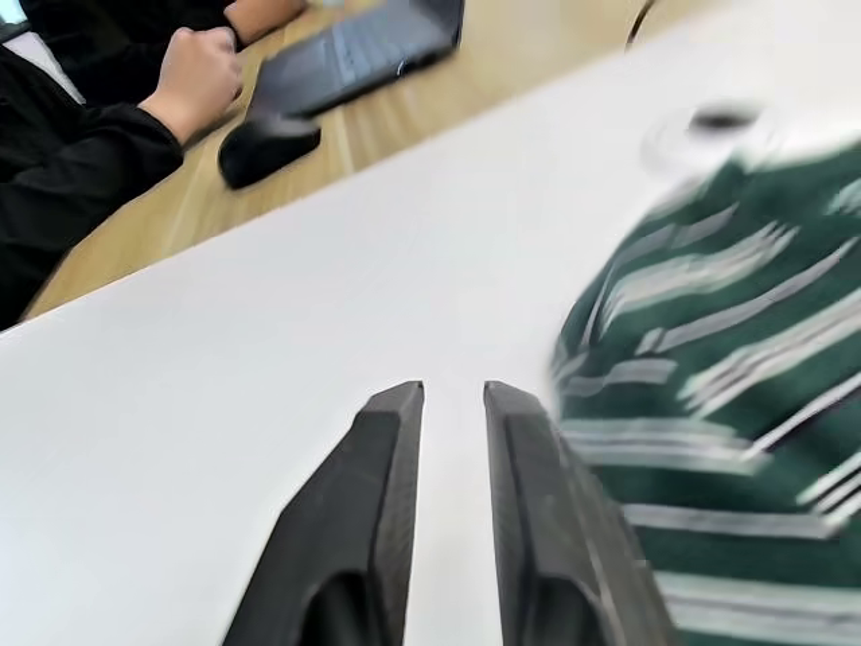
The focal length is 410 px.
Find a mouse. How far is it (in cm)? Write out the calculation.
Pixel: (271, 147)
Edge pixels: (219, 170), (306, 119)
Apparent size = sqrt((306 - 219)^2 + (170 - 119)^2) = 101 px
Physical size ≈ 8.9 cm
Distance = focal length * physical size / apparent size = 410 * 8.9 / 101 = 36.1 cm
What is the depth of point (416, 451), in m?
0.086
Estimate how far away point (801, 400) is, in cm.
11.4
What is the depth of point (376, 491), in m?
0.062
